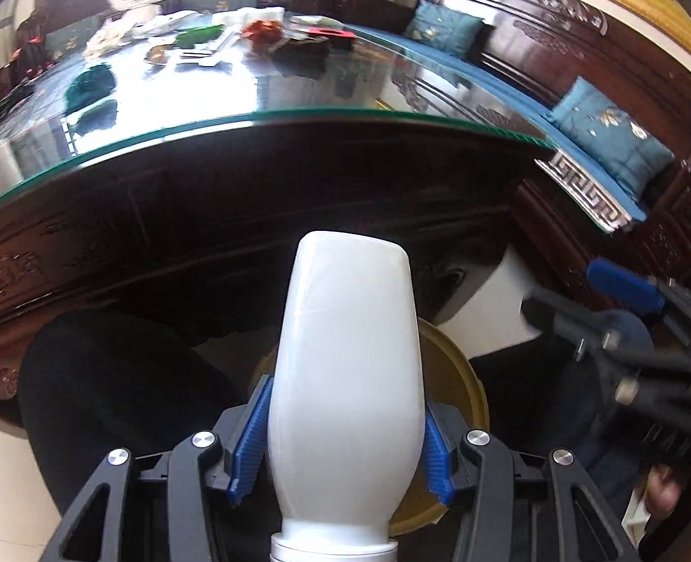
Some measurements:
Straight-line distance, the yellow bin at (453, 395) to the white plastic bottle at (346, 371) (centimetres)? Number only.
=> 35.6
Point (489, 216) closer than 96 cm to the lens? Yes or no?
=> Yes
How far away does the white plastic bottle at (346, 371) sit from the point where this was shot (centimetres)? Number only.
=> 8.5
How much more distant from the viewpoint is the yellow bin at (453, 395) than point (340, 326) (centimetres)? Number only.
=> 28.6
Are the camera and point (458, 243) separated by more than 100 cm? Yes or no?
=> No
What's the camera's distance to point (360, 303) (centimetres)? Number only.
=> 10.1
